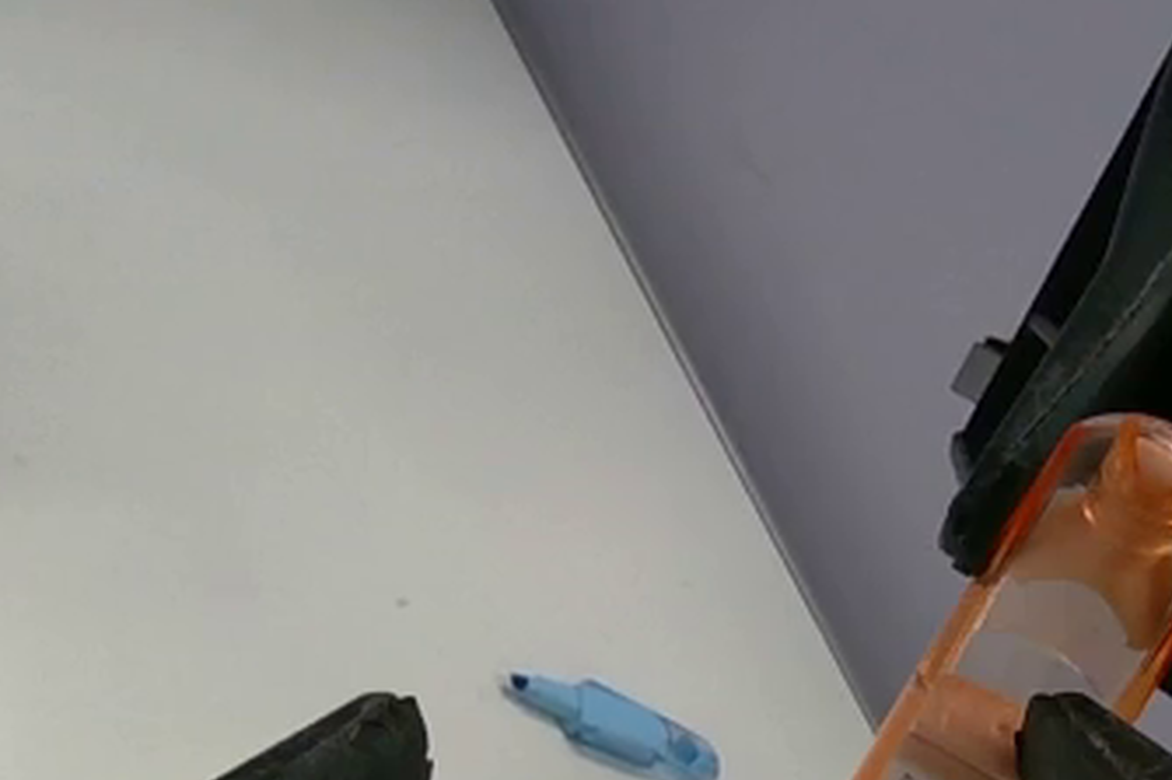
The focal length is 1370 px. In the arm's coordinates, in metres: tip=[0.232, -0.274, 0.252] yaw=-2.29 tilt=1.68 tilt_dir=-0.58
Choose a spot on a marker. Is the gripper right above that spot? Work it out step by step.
Marker: at (603, 722)
Going straight down, the gripper lands at: (719, 717)
Offset right in the picture ≈ 0.185 m (measured in the arm's xy plane; from this camera angle, the point appears left of the landing spot)
Offset up in the picture ≈ 0.267 m
Picture right, in the arm's axes = (cos(yaw), sin(yaw)) = (cos(-2.29), sin(-2.29)) = (-0.659, -0.752)
Picture up, in the arm's axes = (-sin(yaw), cos(yaw)) = (0.752, -0.659)
Move = offset right × picture right + offset up × picture up = 0.185 × (-0.659, -0.752) + 0.267 × (0.752, -0.659) = (0.079, -0.315) m
Target = tip + move = (0.232, -0.274) + (0.079, -0.315) = (0.311, -0.589) m
Length of the move = √(0.079² + (-0.315)²) = 0.325 m
Lined up (within 0.02 m)? 0.325 ≥ 0.02, so no
